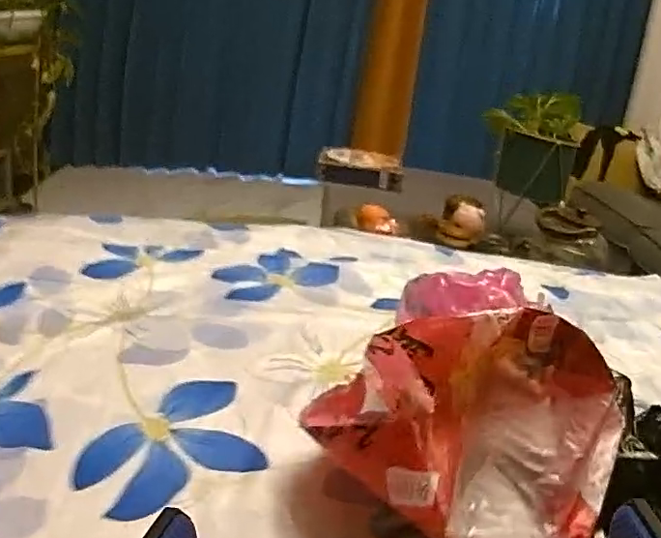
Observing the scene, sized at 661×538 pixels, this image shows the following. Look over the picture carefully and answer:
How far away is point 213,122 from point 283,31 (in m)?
0.610

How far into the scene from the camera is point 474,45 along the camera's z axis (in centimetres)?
296.9

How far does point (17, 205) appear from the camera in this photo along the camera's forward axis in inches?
81.39

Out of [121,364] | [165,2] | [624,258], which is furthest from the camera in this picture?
[165,2]

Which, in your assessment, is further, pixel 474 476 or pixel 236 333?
pixel 236 333

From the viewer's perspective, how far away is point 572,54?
2973 millimetres

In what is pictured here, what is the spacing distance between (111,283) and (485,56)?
2.991 m

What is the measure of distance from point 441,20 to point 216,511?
10.215 ft

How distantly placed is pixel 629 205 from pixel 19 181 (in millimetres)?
2415

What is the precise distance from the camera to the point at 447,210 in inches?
54.69

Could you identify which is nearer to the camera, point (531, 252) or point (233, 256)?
point (233, 256)

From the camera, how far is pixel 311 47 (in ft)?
9.768

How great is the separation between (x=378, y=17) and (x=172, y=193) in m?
1.374

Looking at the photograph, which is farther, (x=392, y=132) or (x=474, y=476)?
(x=392, y=132)

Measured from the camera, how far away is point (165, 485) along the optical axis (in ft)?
0.803

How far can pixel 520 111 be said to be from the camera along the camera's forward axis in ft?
4.485

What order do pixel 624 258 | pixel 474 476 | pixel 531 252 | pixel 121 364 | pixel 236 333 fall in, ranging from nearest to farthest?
pixel 474 476 < pixel 121 364 < pixel 236 333 < pixel 531 252 < pixel 624 258

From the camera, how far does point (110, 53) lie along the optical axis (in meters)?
2.931

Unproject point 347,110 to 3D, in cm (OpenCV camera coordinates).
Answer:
(7.6, -85.2, 309.9)

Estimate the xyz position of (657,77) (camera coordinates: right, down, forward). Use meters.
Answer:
(1.746, -1.126, 2.782)

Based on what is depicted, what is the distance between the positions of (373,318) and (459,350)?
8.76 inches

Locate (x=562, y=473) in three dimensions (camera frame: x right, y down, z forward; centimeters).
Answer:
(8.3, 7.2, 19.1)

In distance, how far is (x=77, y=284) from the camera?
1.360 ft
